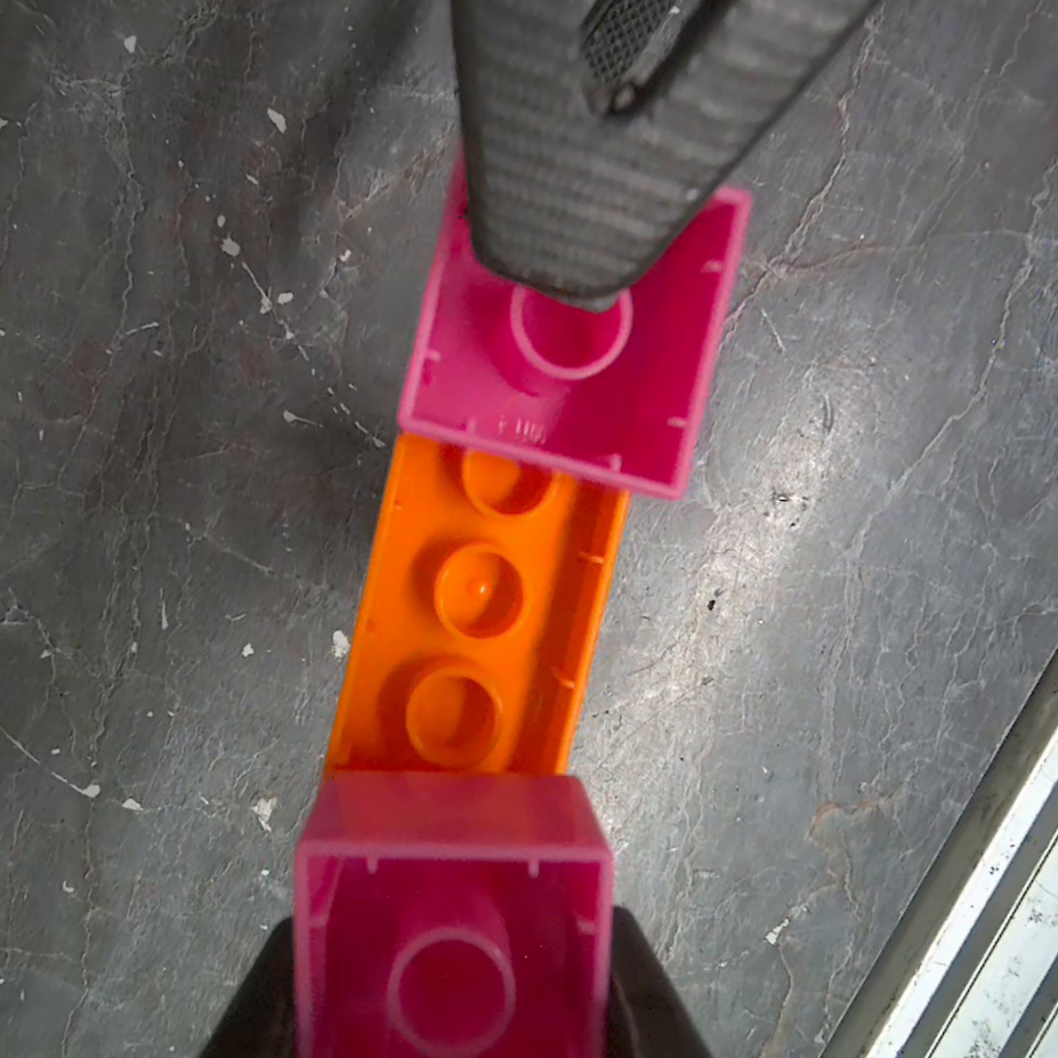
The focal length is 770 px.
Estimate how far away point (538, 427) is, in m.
0.09
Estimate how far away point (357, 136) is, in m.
0.22
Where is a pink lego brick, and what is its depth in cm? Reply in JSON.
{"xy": [549, 384], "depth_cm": 8.4}
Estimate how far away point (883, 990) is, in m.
0.24
